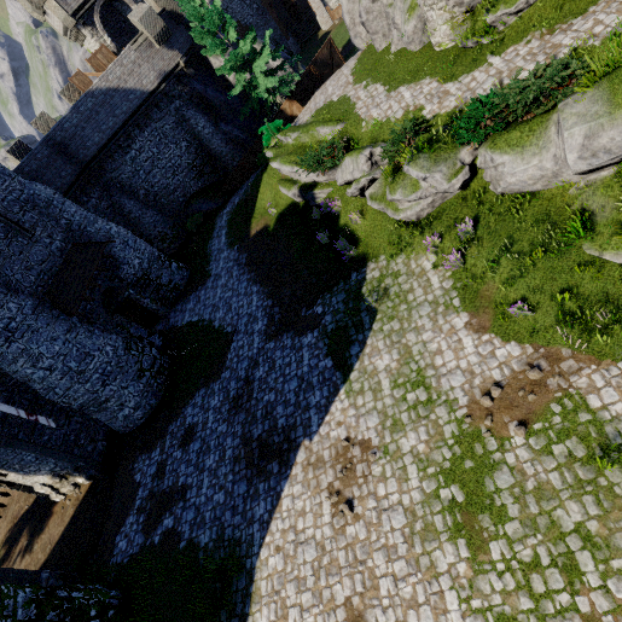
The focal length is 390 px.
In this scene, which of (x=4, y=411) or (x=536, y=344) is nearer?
(x=536, y=344)

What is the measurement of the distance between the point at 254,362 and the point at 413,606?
1089 centimetres

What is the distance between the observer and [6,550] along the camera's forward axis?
22741mm

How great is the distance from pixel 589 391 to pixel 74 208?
86.0 ft

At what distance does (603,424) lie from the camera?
7.86m

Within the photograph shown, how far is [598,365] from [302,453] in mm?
8600

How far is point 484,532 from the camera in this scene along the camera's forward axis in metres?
8.19

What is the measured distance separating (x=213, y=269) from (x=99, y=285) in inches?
257

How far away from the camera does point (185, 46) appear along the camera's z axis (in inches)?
1143

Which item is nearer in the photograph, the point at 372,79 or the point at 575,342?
the point at 575,342

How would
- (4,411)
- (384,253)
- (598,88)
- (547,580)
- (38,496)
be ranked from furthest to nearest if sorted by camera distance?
1. (38,496)
2. (4,411)
3. (384,253)
4. (598,88)
5. (547,580)

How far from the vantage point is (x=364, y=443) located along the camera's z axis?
36.8 ft

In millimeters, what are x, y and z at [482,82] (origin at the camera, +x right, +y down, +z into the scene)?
(6055, -8002, 13312)

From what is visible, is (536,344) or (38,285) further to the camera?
(38,285)

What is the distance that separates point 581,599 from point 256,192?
25198 mm

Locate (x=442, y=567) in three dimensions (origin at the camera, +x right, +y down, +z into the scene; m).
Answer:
(2.94, 5.69, 8.35)

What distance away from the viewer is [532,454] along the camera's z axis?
8399 mm

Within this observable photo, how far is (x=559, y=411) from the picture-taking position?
8500 mm

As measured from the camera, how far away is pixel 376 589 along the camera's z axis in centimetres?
895

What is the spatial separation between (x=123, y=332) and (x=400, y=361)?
54.4 feet

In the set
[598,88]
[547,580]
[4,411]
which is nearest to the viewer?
[547,580]

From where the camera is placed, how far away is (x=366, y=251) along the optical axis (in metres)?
16.4

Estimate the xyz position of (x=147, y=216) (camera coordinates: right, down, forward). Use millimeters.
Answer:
(-12257, -7126, 30233)
